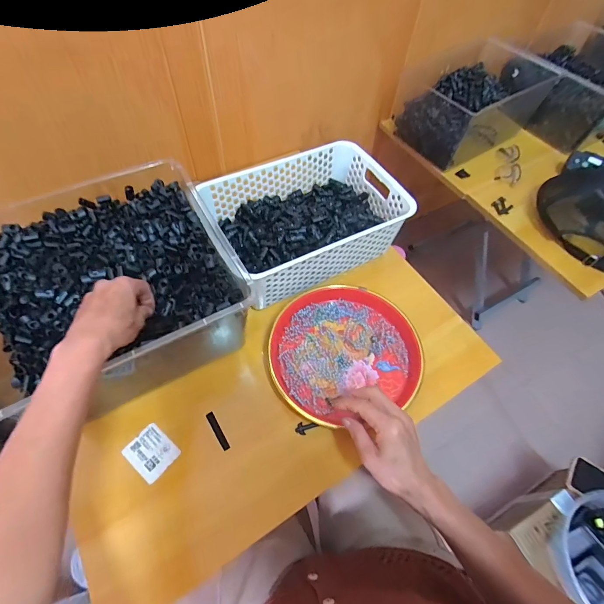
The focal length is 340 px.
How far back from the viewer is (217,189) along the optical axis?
55.7 cm

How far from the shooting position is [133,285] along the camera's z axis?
38.4 centimetres

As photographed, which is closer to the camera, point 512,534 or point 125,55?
point 125,55

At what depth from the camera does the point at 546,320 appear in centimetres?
114.7

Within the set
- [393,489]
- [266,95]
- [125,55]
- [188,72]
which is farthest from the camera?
[266,95]

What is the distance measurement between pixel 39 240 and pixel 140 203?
0.469 ft

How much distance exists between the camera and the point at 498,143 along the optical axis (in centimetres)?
82.4

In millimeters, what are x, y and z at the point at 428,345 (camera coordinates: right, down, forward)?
(215, 74, 583)

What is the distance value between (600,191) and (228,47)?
0.730 meters

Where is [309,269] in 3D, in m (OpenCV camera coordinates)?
(0.011, -0.050, 0.517)

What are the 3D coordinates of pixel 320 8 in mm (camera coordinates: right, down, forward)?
(33, -519, 609)

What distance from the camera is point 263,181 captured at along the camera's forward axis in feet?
1.943

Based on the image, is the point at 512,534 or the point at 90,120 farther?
the point at 512,534

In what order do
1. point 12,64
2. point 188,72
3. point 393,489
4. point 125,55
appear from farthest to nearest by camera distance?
1. point 188,72
2. point 125,55
3. point 12,64
4. point 393,489

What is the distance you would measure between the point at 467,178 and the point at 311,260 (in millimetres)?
486

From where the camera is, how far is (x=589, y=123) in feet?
2.484

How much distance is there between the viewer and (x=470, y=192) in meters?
0.738

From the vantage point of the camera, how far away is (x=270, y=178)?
1.950ft

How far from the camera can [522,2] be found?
786mm

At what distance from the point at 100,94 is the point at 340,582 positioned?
71.9cm

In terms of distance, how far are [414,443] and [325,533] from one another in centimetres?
23.5

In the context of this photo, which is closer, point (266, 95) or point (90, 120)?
point (90, 120)

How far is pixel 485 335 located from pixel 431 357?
3.172 ft
